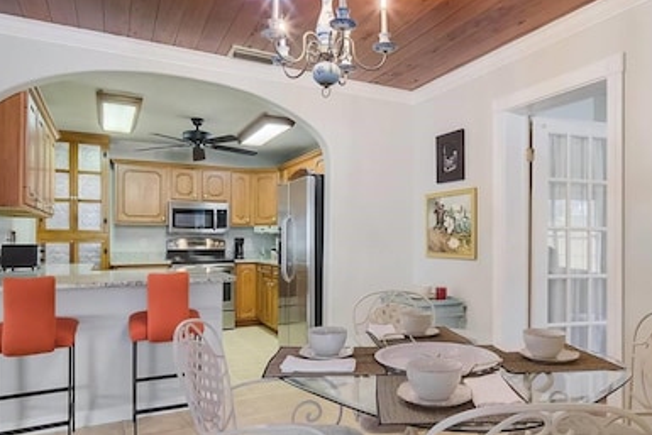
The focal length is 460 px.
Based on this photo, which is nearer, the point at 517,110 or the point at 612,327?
the point at 612,327

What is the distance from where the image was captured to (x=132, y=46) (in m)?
3.23

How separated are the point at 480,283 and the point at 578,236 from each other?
770mm

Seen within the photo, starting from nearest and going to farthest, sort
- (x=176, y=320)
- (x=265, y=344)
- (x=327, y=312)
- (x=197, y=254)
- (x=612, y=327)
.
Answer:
(x=612, y=327) → (x=176, y=320) → (x=327, y=312) → (x=265, y=344) → (x=197, y=254)

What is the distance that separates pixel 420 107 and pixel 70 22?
258 centimetres

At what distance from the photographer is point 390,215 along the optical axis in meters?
3.94

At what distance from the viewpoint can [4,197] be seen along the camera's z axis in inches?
132

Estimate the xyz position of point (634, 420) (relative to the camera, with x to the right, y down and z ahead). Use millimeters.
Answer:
(637, 420, 857)

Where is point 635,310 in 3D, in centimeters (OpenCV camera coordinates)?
(162, 49, 219)

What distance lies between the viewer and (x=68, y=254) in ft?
20.3

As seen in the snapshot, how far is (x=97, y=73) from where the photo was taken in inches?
126

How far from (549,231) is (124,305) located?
297 cm

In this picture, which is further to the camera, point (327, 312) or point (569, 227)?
point (327, 312)

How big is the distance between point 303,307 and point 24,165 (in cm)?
250

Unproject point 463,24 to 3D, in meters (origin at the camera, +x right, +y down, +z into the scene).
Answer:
(0.84, -1.16, 2.73)

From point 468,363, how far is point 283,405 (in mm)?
2092

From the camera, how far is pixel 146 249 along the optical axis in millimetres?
6767

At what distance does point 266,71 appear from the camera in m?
3.56

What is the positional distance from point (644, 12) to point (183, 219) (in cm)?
568

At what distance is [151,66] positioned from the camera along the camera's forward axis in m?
3.28

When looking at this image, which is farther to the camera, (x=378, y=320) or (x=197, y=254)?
(x=197, y=254)

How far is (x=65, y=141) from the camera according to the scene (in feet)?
20.2

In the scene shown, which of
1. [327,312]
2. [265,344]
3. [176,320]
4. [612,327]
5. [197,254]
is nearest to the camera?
[612,327]
